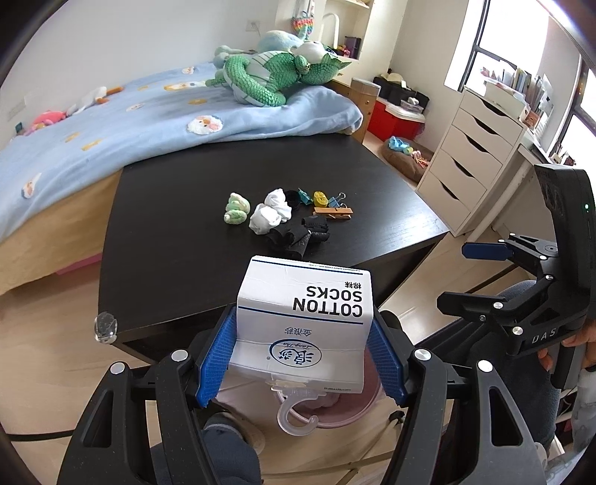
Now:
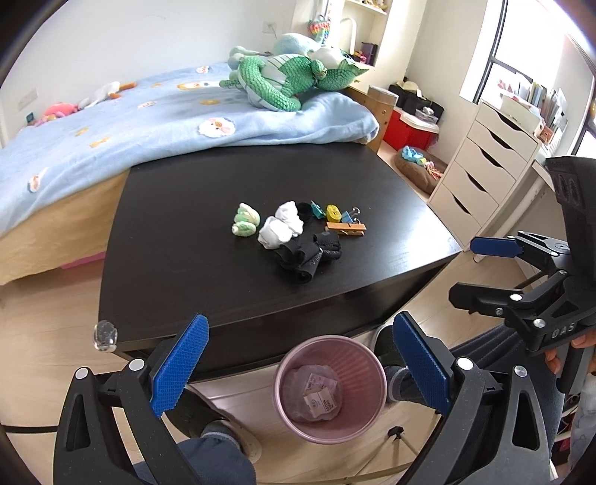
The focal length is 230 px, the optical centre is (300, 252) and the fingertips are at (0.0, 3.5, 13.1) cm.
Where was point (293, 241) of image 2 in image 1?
[282, 225]
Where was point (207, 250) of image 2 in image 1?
[201, 239]
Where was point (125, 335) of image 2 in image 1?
[124, 325]
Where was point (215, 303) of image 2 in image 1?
[212, 287]
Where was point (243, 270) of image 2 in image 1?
[236, 255]
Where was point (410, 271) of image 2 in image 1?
[399, 250]
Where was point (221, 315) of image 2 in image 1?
[217, 299]
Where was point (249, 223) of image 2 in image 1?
[240, 211]
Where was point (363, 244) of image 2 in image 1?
[351, 227]
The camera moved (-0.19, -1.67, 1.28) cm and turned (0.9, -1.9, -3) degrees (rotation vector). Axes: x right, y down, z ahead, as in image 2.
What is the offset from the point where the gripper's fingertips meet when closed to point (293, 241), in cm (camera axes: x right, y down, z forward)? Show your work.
In image 1: (282, 225)
Lens distortion: small
Without the rotation = (282, 225) rotated by (-0.9, 1.9, 3) degrees = (291, 228)
Shift in y = 228 - 241 = -13 px
Pixels from centre = 228 - 252 = -24 px
Depth = (focal length * move down - pixels from centre * move ahead) / shift = (230 * (-1.67) - (-24) * 1.28) / (-13) = (-384.1 - (-30.72)) / (-13) = -353.38 / (-13) = 27.2 cm
Right of the camera = (x - centre x) * depth / focal length = (293 - 300) * 27.2 / 230 = -0.8 cm
Down from the camera = (y - centre y) * depth / focal length = (241 - 252) * 27.2 / 230 = -1.3 cm
Offset = (right, down, depth) - fingertips = (-0.8, -1.3, 27.2) - (0.0, 3.5, 13.1) = (-0.8, -4.8, 14.1) cm
If I closed now, would that point be between the fingertips? no
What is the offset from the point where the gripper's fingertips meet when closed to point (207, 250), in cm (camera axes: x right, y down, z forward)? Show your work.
In image 1: (201, 239)
Lens distortion: too large to triangulate
Estimated depth ≈ 28.0 cm
Right of the camera ≈ -11.9 cm
Down from the camera ≈ -0.4 cm
Offset = (right, down, depth) - fingertips = (-11.9, -0.4, 28.0) - (0.0, 3.5, 13.1) = (-11.9, -3.9, 14.9) cm
If I closed now, would that point be between the fingertips? no
